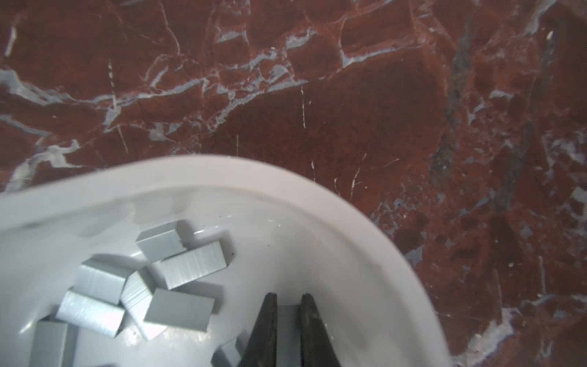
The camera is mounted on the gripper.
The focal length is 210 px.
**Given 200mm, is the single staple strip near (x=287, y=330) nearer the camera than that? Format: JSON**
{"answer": true}

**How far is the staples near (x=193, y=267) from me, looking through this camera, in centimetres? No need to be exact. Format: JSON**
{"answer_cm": 9}

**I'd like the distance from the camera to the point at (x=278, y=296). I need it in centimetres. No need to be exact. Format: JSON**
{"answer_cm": 10}

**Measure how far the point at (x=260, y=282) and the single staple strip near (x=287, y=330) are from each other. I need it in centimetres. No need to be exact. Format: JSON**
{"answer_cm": 2}

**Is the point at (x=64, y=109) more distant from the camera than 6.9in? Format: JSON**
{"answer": false}

